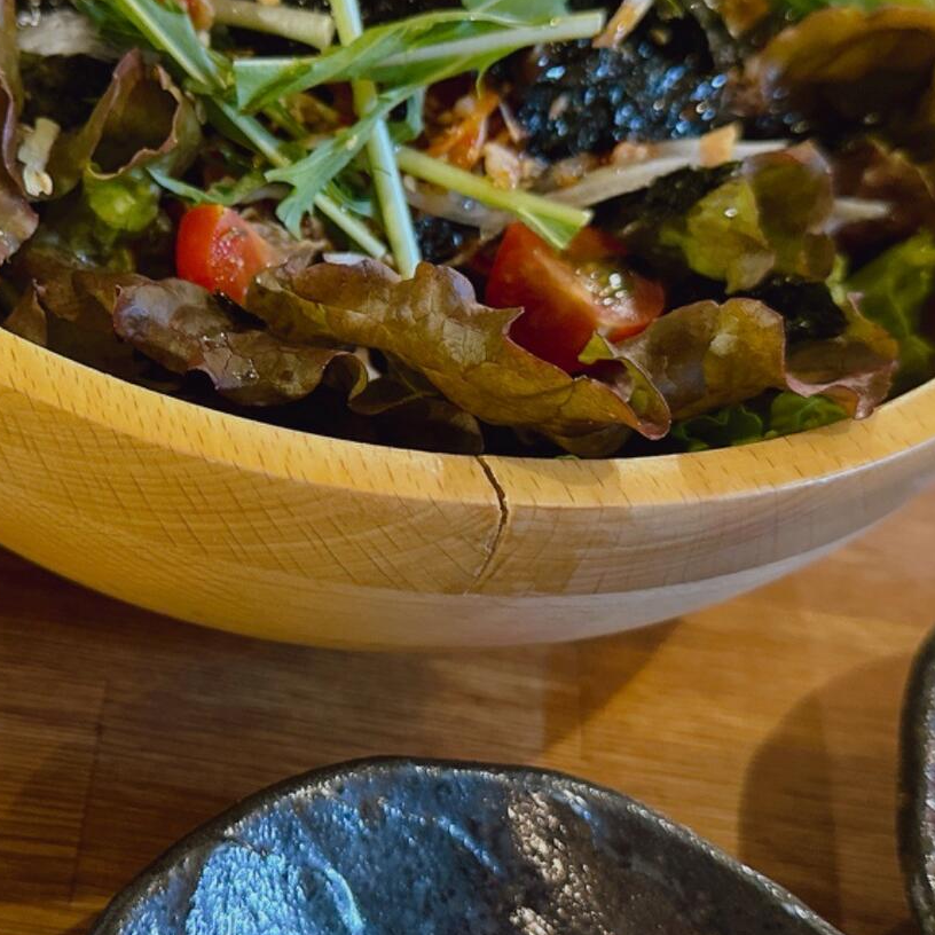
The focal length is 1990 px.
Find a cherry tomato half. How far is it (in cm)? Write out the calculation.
Position in the image: (567, 293)
Edges: (489, 275), (659, 314)
Apparent span = sqrt((659 - 489)^2 + (314 - 275)^2) = 174 px
Real span ≈ 2.7 cm
Distance = focal length * real span / apparent span = 1990 * 2.7 / 174 = 30.9 cm
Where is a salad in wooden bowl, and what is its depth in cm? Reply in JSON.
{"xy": [335, 96], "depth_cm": 34.4}
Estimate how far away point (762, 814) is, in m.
0.31
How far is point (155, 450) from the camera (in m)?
0.25
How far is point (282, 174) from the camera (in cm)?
31.9
